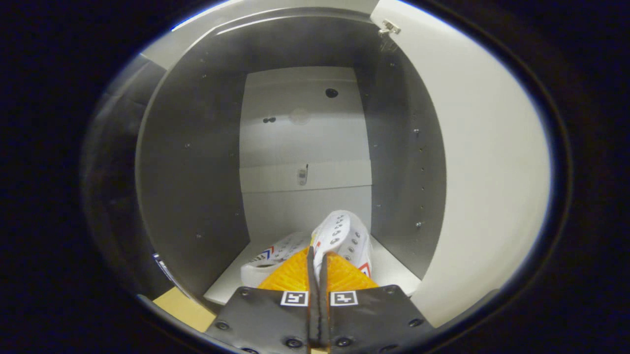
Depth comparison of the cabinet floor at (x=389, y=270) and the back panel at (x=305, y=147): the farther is the back panel.
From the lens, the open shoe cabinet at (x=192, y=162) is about 19.2 centimetres away.
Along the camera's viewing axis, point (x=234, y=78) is 29.3 centimetres out.
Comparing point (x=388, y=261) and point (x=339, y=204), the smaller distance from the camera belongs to point (x=388, y=261).
